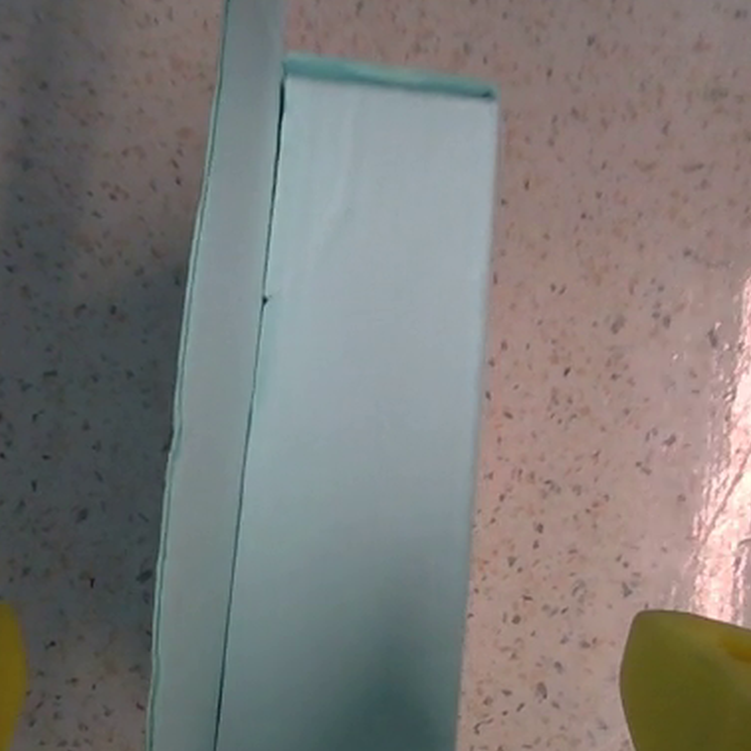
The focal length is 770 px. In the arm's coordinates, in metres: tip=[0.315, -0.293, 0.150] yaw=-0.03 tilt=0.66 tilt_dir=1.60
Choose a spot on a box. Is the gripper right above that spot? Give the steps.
Box: pixel (351, 448)
Going straight down, the gripper lands at: (331, 615)
Error right in the picture ~ 0.003 m
Error up in the picture ~ 0.026 m
Picture right, in the arm's axes = (cos(yaw), sin(yaw)) = (cos(-0.03), sin(-0.03)) = (1.000, -0.030)
Picture up, in the arm's axes = (-sin(yaw), cos(yaw)) = (0.030, 1.000)
Move = error right * picture right + error up * picture up = 0.003 * (1.000, -0.030) + 0.026 * (0.030, 1.000) = (0.004, 0.026) m
New position = tip + move = (0.315, -0.293) + (0.004, 0.026) = (0.319, -0.267) m
Length of the move = sqrt(0.004**2 + 0.026**2) = 0.026 m
Lined up (within 0.02 m)? 0.026 >= 0.02, so no
